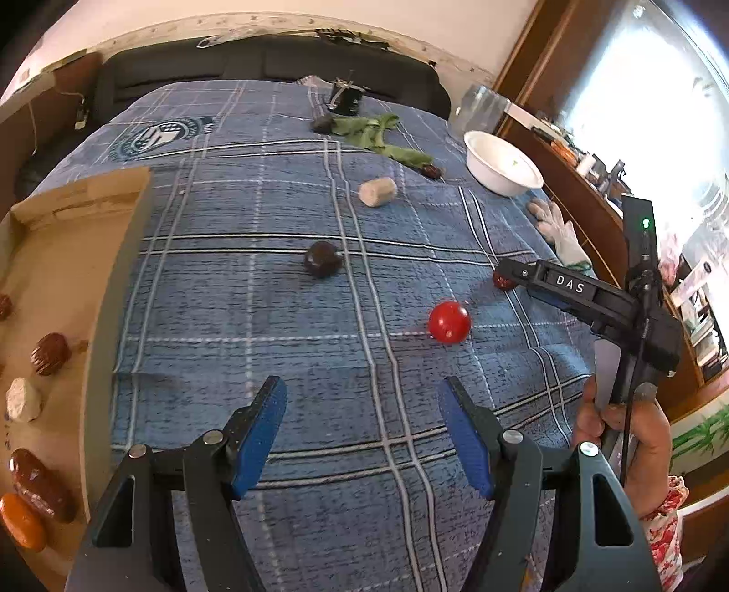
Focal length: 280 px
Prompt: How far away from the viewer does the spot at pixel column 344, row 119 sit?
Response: 34.5 cm

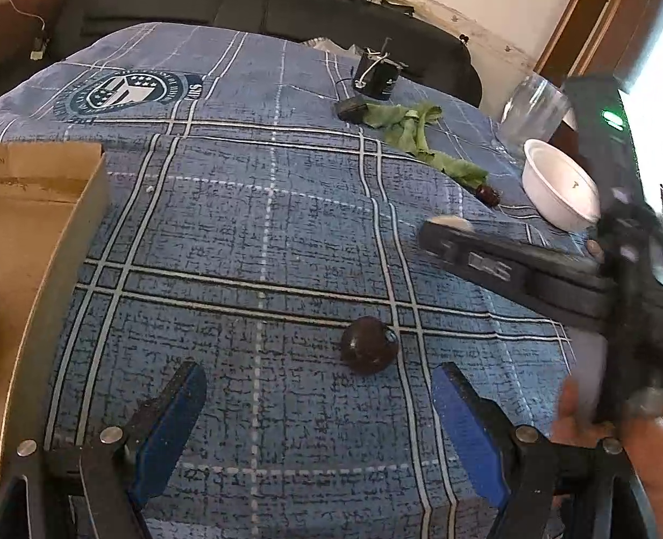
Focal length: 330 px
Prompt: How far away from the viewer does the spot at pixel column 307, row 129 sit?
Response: 25.9 cm

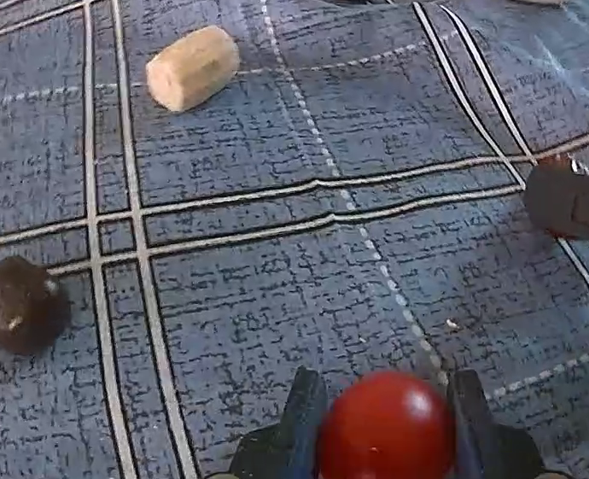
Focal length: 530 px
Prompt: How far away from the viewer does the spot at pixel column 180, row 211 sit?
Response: 16.4 cm

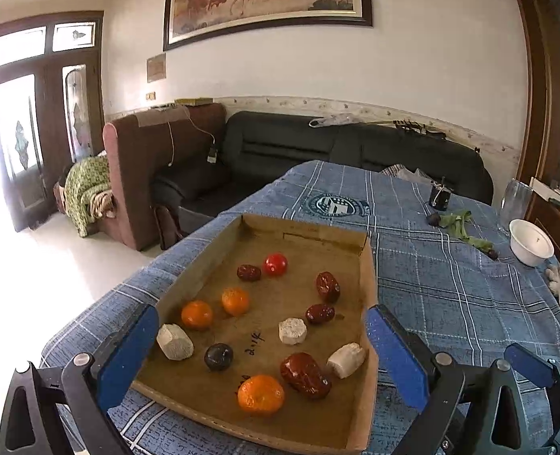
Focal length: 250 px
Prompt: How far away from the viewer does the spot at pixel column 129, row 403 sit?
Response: 13.9 cm

